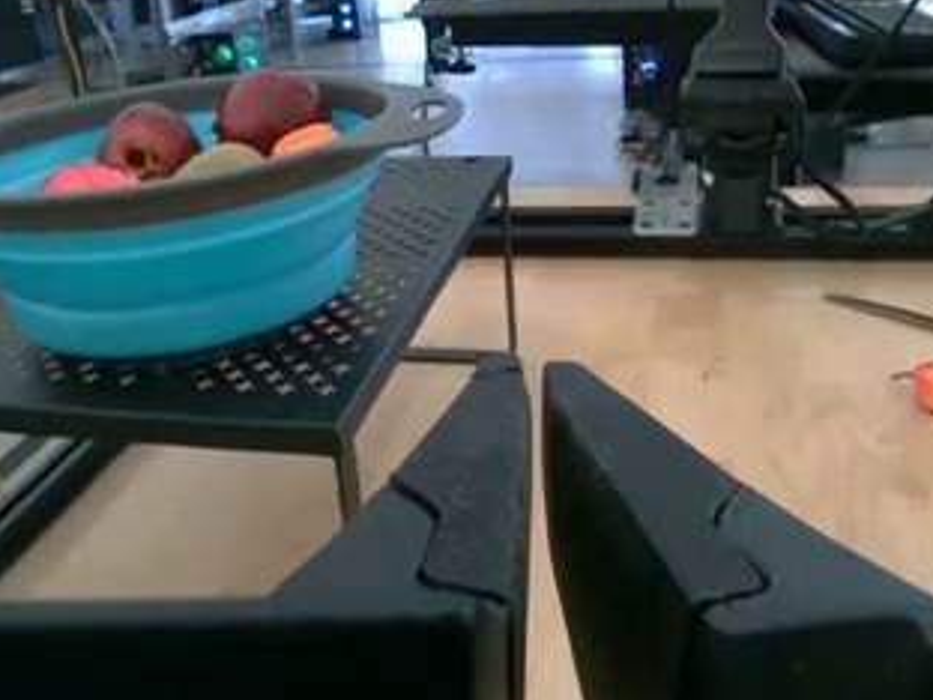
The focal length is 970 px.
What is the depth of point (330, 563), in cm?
6.4
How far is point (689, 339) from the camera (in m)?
0.64
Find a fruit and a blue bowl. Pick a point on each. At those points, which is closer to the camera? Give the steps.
Fruit: at (270, 100), depth: about 43.1 cm
Blue bowl: at (151, 270), depth: about 32.8 cm
Depths: 32.8 < 43.1
Answer: blue bowl
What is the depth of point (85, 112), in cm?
46.3
